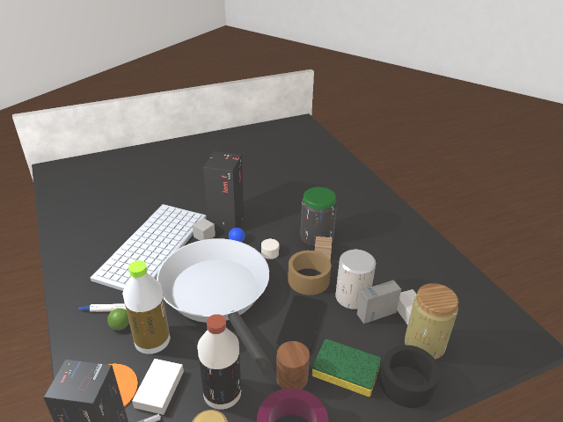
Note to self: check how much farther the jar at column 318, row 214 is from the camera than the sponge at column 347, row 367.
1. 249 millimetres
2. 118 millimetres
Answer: 1. 249 millimetres
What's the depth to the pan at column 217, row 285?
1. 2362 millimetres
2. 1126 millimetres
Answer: 2. 1126 millimetres
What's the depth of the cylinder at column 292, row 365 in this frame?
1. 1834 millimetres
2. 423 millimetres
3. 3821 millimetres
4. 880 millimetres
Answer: 4. 880 millimetres
